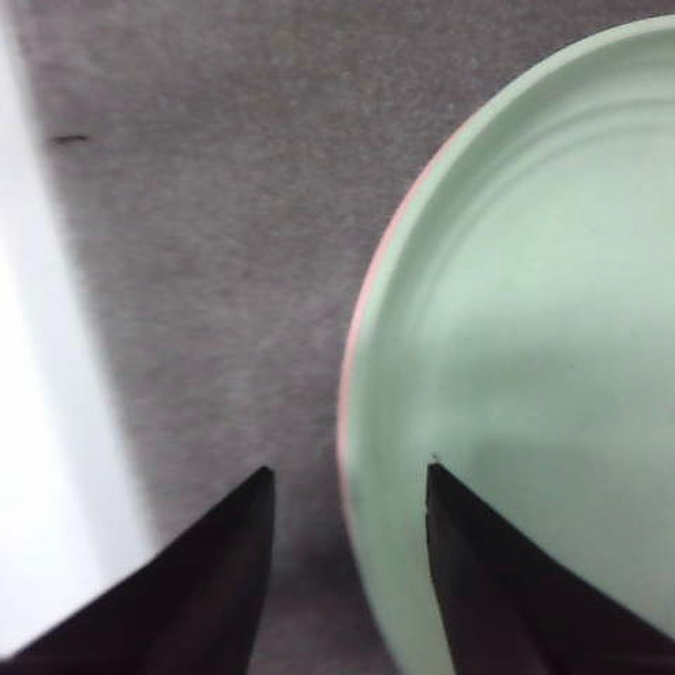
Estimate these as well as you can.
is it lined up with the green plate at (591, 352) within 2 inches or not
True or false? false
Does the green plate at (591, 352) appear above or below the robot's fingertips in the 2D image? above
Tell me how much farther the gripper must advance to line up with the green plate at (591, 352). 5.8 centimeters
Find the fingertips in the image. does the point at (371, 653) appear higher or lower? lower
